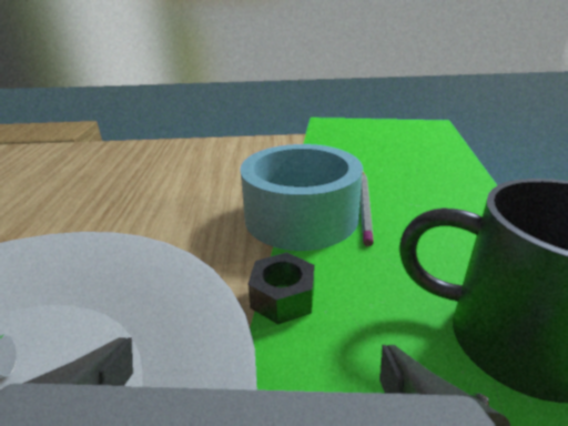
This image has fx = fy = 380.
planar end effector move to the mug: 10.9 cm to the right, 1.9 cm up.
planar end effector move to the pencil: 7.6 cm to the right, 2.7 cm up.
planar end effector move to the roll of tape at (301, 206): 2.1 cm to the right, 3.9 cm up.
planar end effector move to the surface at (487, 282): 10.6 cm to the right, 1.6 cm up.
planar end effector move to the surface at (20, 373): 12.5 cm to the left, 3.5 cm down.
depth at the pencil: 31.5 cm.
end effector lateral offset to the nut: 0.9 cm to the right.
